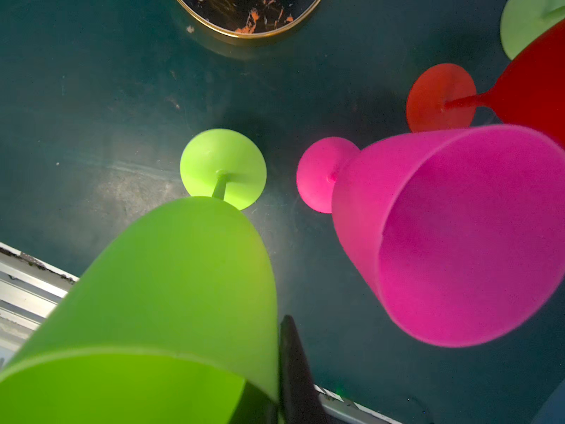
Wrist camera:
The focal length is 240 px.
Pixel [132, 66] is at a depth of 0.201 m.
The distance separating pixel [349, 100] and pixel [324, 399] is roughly 0.364 m.
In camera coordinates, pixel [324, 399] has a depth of 0.350 m.
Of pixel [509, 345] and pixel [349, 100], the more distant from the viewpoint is pixel [509, 345].
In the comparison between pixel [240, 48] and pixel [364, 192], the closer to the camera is pixel [364, 192].
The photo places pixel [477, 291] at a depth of 0.119 m.
